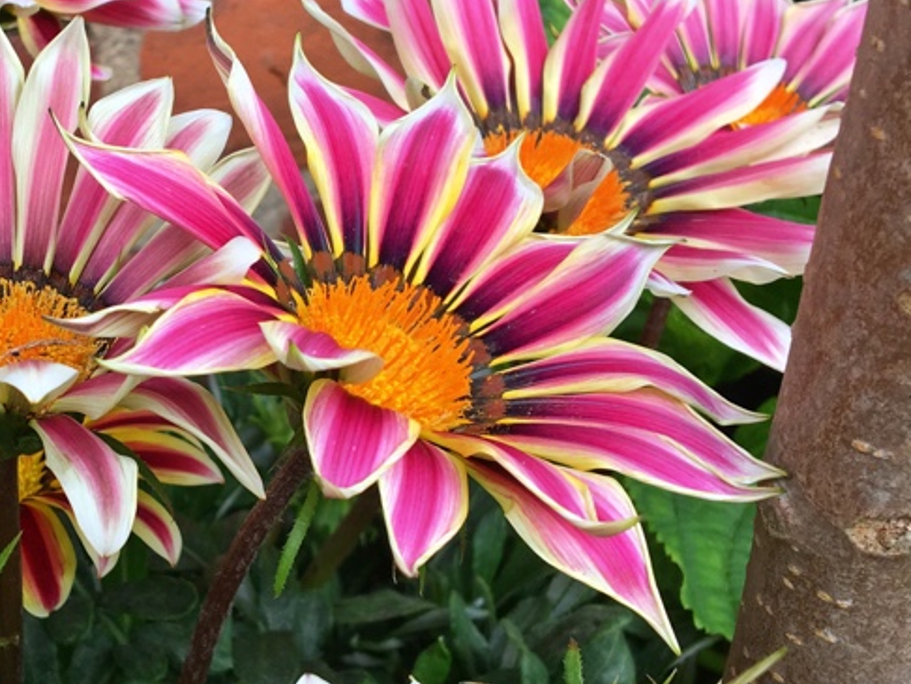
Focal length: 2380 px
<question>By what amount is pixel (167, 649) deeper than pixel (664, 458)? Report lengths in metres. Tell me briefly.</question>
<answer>0.067m behind.</answer>
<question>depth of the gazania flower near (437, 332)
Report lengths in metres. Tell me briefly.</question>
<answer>It's about 0.291m away.</answer>
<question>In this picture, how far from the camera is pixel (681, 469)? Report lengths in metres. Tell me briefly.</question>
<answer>Its depth is about 0.270m.</answer>
